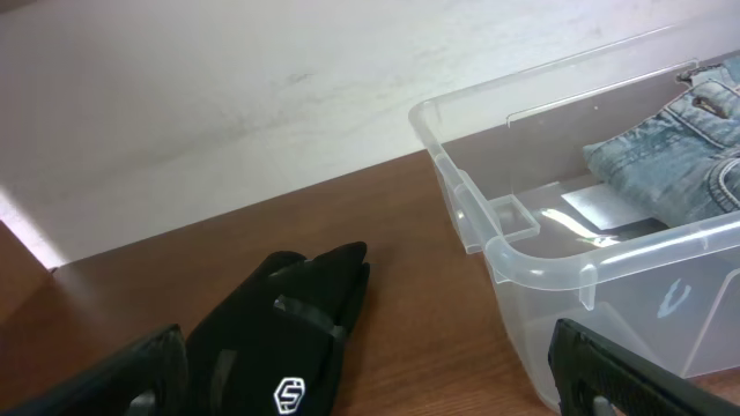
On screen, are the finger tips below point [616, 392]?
No.
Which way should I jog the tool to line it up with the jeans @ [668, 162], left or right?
The answer is right.
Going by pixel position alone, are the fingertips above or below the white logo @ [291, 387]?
The fingertips appear above the white logo @ [291, 387] in the image.
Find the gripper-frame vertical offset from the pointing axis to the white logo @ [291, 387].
The gripper should go 14.4 centimetres down.
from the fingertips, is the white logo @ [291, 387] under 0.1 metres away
No
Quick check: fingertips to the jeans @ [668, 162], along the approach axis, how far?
The jeans @ [668, 162]: 21.7 centimetres.
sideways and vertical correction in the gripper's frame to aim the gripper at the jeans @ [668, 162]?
It's 24.2 centimetres right and 2.6 centimetres down.
